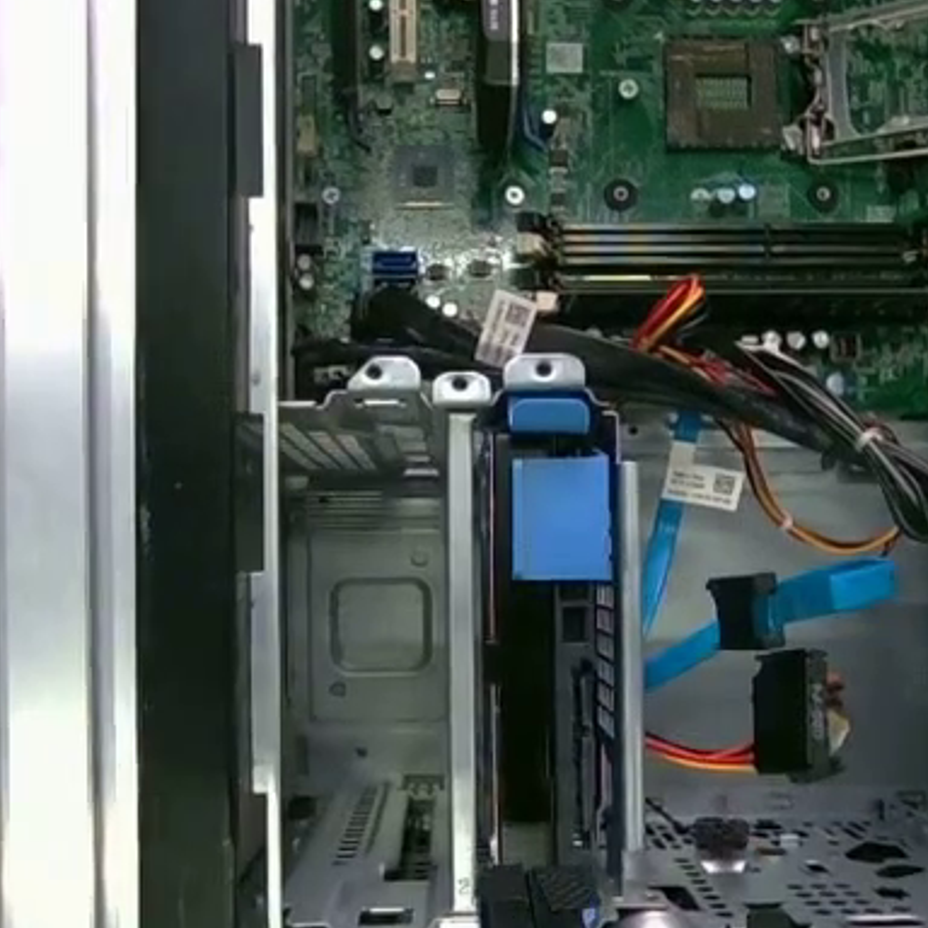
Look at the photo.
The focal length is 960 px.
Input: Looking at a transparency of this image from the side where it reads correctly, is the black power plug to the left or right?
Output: Right
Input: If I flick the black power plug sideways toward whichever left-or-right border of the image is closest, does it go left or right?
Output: Right
